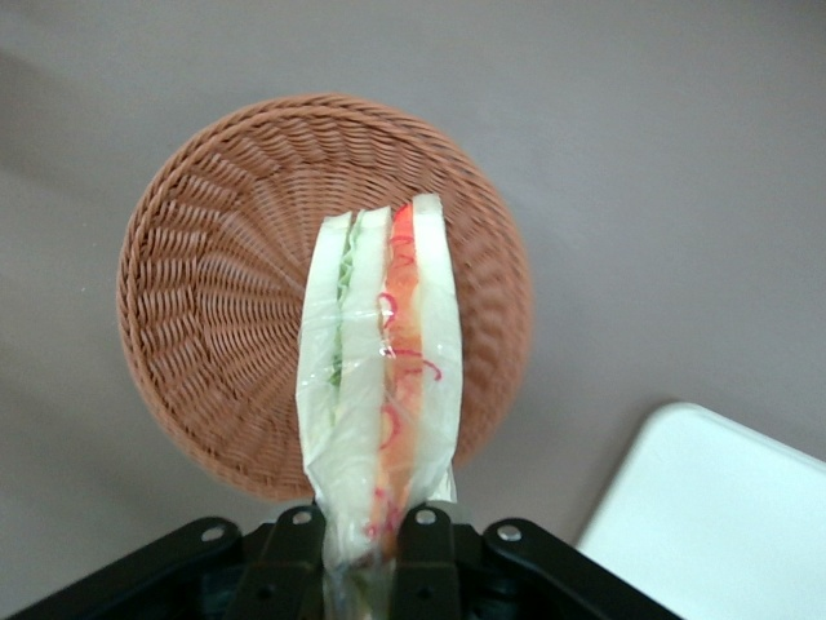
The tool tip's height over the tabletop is 9.5 inches.
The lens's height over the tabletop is 15.6 inches.
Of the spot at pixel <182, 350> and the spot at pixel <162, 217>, the spot at pixel <182, 350> is lower.
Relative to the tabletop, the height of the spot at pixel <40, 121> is 0.0 inches.
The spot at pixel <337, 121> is 2.0 inches above the tabletop.
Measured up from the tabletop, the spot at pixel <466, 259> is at 0.8 inches.
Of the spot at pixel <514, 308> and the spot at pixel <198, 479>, the spot at pixel <514, 308> is higher.
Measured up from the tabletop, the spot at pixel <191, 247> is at 0.7 inches.
